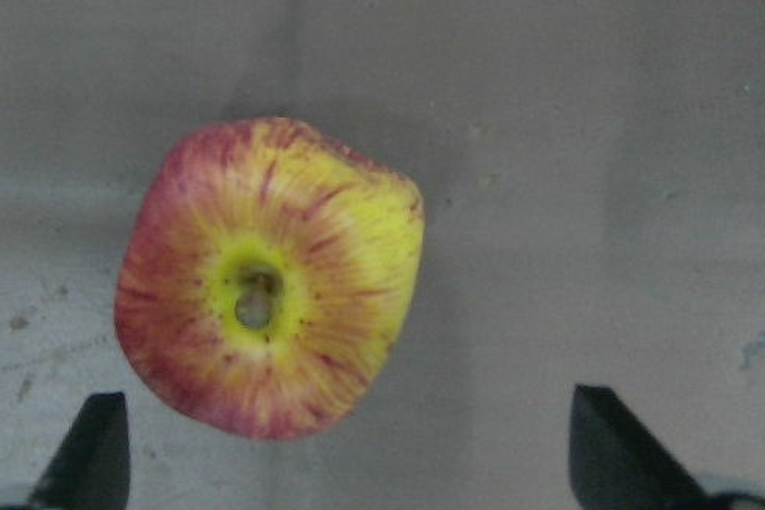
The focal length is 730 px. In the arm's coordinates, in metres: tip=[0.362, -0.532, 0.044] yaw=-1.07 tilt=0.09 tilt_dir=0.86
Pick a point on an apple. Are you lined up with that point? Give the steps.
Apple: at (272, 258)
Spot straight below the gripper: (340, 353)
Offset right in the image ~ -0.012 m
Offset up in the image ~ 0.038 m
Image right, in the arm's axes = (cos(yaw), sin(yaw)) = (cos(-1.07), sin(-1.07)) = (0.480, -0.877)
Image up, in the arm's axes = (-sin(yaw), cos(yaw)) = (0.877, 0.480)
Move = offset right * image right + offset up * image up = -0.012 * (0.480, -0.877) + 0.038 * (0.877, 0.480) = (0.028, 0.029) m
Goal = tip + move = (0.362, -0.532) + (0.028, 0.029) = (0.390, -0.503) m
Distance to move = sqrt(0.028**2 + 0.029**2) = 0.040 m
Lined up (within 0.02 m)? 0.040 >= 0.02, so no
